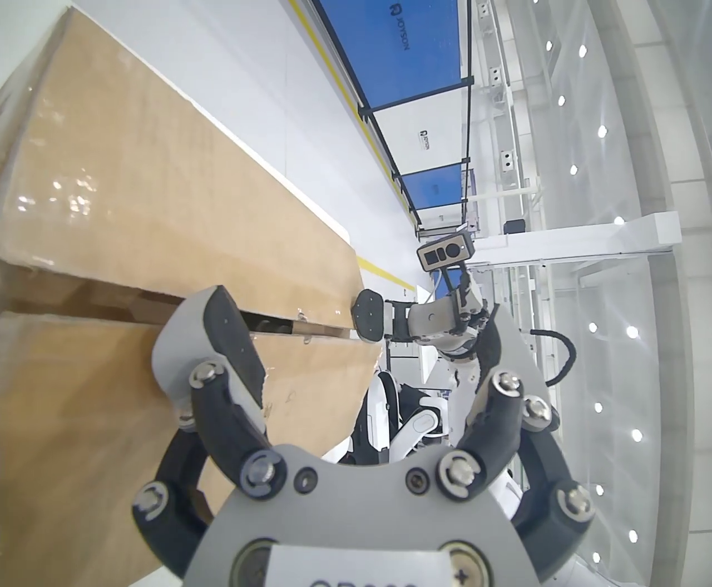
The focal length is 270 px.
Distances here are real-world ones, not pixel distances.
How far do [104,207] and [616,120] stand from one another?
6761mm

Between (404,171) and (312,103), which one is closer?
(312,103)

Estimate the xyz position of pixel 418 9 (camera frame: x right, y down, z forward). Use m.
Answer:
(0.404, -2.075, 1.786)

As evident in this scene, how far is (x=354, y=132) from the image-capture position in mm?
2528

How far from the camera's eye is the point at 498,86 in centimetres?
504.4

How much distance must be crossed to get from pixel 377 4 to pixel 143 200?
2.631 m

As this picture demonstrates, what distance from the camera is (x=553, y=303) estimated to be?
6111 mm

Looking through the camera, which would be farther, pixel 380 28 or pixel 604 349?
pixel 604 349

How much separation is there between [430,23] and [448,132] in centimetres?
135.0

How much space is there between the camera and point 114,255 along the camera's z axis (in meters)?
0.084

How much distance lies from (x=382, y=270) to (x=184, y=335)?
133.07 inches

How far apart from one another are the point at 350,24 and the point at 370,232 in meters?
1.741

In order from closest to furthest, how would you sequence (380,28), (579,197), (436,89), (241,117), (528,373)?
(528,373)
(241,117)
(380,28)
(436,89)
(579,197)

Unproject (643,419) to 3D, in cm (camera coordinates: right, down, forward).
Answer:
(522.2, 233.6, 443.5)

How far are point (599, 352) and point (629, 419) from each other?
138.9cm

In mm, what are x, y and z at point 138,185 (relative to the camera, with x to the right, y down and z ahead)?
(-86, -42, 98)

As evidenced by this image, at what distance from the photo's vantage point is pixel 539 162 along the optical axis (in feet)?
18.174

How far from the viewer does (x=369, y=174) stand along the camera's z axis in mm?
2929

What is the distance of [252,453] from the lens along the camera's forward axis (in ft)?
0.211

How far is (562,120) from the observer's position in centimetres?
525.6

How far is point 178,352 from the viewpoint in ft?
0.261

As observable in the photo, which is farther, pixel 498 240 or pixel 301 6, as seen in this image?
pixel 498 240

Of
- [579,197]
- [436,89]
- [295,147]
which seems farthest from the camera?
[579,197]
